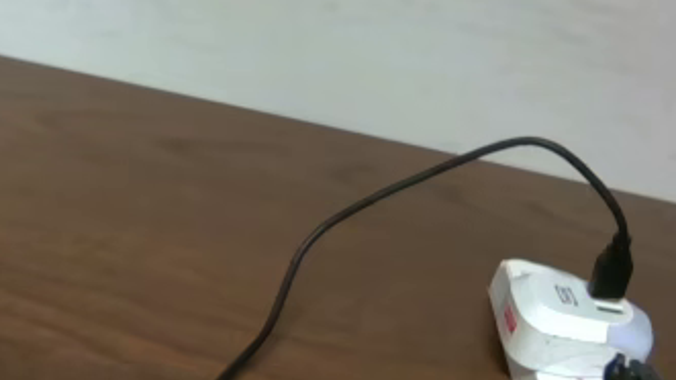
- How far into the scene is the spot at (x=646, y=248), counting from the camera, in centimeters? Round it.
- Roughly 55 cm from the viewpoint.
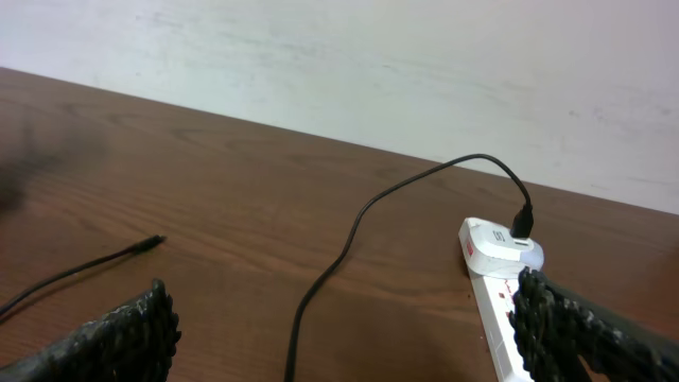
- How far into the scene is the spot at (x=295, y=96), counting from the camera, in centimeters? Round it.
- Roughly 59 cm from the viewpoint.
